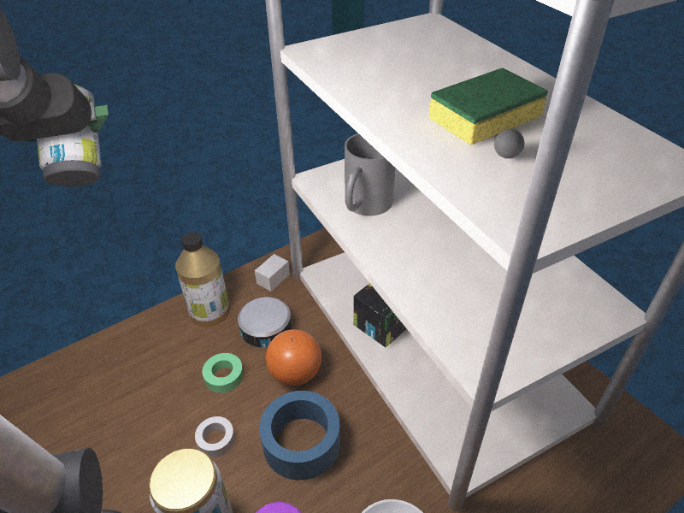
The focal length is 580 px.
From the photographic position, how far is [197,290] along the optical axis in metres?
0.895

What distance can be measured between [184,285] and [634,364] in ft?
2.104

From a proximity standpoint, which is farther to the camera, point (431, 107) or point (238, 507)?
point (238, 507)

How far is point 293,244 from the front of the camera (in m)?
0.975

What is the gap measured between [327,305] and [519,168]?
19.35 inches

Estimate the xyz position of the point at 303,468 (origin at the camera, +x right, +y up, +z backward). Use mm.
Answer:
(-49, -273, -740)

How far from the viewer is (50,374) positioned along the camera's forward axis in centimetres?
88.9

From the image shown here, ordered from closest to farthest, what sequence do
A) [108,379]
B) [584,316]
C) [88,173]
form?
[584,316], [88,173], [108,379]

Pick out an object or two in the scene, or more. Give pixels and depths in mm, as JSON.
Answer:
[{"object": "jar", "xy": [187, 484], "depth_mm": 629}, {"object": "mug", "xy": [367, 178], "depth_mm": 773}, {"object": "bottle", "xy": [202, 282], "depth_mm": 886}]

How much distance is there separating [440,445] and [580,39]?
1.946 feet

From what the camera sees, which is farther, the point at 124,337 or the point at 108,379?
the point at 124,337

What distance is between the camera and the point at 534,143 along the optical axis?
0.576 meters

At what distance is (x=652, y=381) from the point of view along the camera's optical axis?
1608 mm

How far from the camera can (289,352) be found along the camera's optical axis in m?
0.822

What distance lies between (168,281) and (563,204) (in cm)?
161.6

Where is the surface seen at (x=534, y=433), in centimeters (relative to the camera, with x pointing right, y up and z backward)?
(26.4, -24.2, -78.9)

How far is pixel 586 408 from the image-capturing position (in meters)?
0.817

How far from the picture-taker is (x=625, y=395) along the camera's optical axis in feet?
2.785
